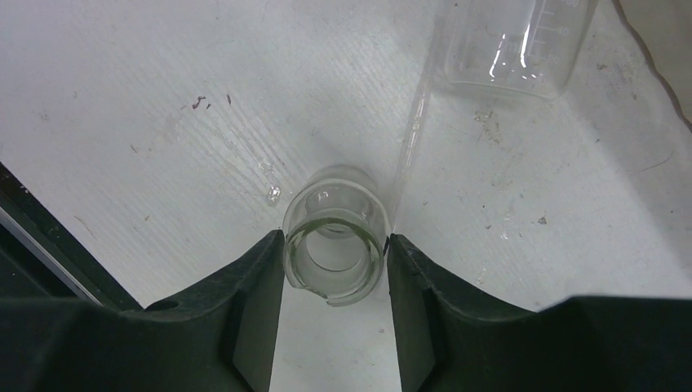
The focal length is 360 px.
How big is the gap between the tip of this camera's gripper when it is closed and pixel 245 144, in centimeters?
7.9

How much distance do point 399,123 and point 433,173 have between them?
3.3cm

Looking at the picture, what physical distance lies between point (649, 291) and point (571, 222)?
0.07 meters

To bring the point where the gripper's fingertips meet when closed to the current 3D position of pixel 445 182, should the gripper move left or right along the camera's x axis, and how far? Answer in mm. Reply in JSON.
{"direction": "right", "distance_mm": 60}

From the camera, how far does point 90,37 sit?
0.18 metres

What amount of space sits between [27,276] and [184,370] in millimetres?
223

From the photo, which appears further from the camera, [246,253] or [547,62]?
[547,62]

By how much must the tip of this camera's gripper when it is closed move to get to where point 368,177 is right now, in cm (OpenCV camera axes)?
(1.7, -2.8, 4.5)

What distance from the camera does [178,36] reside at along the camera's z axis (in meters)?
0.18

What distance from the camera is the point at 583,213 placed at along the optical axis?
0.20m

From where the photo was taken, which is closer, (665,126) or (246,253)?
(246,253)

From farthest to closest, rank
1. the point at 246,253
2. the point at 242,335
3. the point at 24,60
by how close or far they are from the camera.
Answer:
the point at 24,60 > the point at 246,253 > the point at 242,335

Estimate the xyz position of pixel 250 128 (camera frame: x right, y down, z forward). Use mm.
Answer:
(-49, -35, 188)

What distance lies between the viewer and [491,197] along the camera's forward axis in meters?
0.20

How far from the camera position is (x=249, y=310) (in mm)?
86

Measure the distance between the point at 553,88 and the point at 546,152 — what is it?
3.3 cm

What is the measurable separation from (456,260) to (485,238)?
0.070 ft

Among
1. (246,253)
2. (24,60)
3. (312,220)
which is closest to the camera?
(246,253)

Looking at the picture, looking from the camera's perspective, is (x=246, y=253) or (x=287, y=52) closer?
(x=246, y=253)

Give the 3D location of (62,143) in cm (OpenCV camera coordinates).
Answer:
(-15.2, -2.8, 18.9)

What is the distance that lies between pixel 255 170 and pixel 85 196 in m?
0.10

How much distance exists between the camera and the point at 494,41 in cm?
17.8

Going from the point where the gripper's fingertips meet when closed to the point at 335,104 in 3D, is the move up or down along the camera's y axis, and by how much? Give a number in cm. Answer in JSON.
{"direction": "up", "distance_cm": 6.5}

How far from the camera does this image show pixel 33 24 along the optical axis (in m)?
0.17

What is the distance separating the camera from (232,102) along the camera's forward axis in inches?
7.27

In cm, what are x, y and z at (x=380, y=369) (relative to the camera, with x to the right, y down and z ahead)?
(2.4, 11.1, 22.4)

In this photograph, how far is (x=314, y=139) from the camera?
190mm
